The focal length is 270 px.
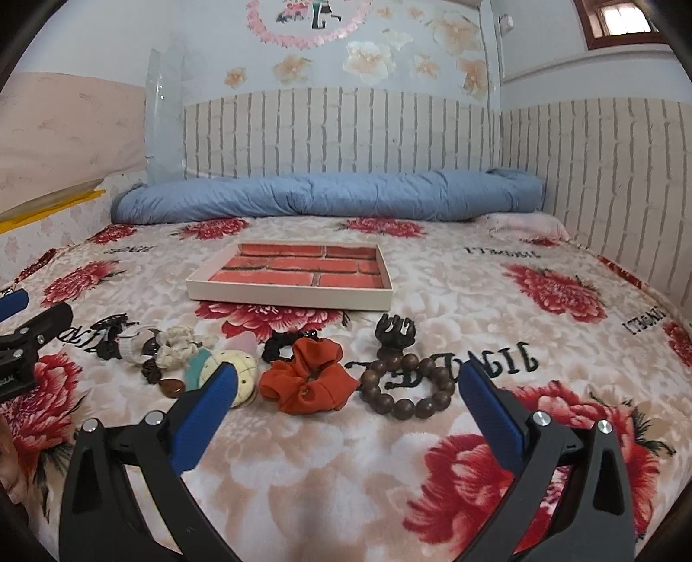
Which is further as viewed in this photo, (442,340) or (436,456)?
(442,340)

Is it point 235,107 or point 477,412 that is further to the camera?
point 235,107

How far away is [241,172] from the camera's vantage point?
4.216ft

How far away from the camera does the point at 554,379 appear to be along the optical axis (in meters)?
0.23

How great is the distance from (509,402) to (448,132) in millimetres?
1531

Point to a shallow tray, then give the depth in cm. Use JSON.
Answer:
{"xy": [290, 296], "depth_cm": 38.3}

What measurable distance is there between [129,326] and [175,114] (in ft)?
4.82

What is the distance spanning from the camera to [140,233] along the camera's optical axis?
858mm

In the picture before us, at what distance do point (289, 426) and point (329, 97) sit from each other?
1.44 m

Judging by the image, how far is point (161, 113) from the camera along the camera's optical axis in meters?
1.06

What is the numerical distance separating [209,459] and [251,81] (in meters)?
1.58

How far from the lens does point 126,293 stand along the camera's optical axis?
0.39m

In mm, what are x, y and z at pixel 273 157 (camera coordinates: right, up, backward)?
(-390, 668, -1264)

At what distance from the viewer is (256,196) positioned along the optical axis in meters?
0.94

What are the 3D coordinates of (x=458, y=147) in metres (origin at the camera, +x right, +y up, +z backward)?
(0.624, 0.765, -1.259)

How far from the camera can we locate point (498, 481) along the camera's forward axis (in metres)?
0.14

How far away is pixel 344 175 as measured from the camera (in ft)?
3.56

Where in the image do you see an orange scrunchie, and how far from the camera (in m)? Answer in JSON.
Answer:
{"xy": [309, 381], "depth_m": 0.224}

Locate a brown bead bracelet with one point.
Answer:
(407, 383)

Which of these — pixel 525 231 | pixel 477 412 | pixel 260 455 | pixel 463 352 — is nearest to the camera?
pixel 477 412
